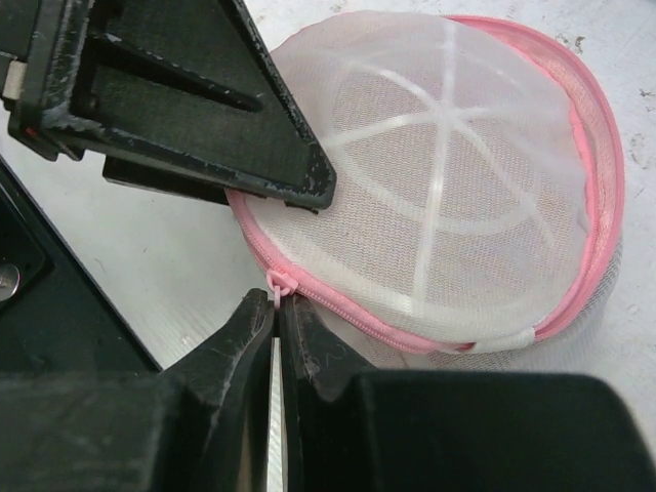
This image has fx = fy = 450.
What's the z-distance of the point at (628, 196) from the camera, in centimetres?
About 27.6 cm.
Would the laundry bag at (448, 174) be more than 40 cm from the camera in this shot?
no
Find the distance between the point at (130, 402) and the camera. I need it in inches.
It's 1.3 in away.
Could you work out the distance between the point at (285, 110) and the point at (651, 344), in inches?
About 9.2 in apart.
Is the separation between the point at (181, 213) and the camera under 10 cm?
no
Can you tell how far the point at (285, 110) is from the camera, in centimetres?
The depth is 13.4 cm.
